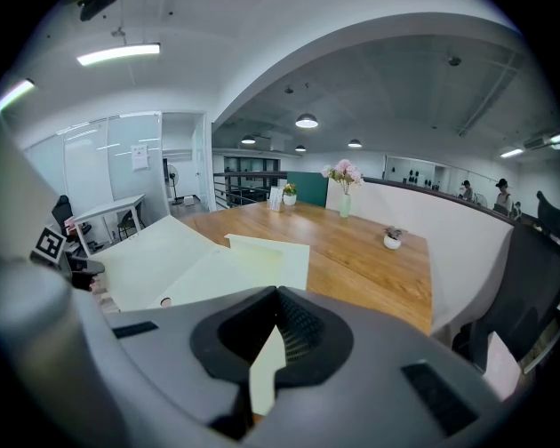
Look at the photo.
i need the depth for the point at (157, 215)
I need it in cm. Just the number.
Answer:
219.1
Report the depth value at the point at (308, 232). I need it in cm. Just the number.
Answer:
52.2
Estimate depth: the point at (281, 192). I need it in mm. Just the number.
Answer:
732
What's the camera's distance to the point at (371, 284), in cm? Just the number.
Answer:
26.6
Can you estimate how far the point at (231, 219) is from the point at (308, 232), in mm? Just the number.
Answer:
381
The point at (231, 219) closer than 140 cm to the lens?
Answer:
Yes
